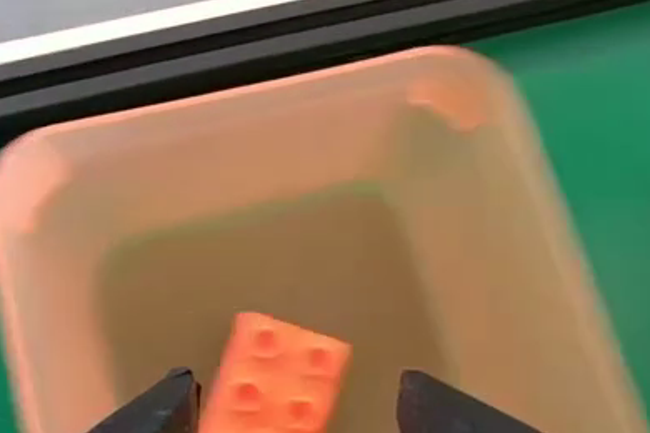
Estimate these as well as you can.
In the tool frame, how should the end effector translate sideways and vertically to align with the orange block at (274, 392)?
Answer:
left by 0.3 cm and down by 2.7 cm
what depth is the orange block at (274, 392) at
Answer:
~16.3 cm
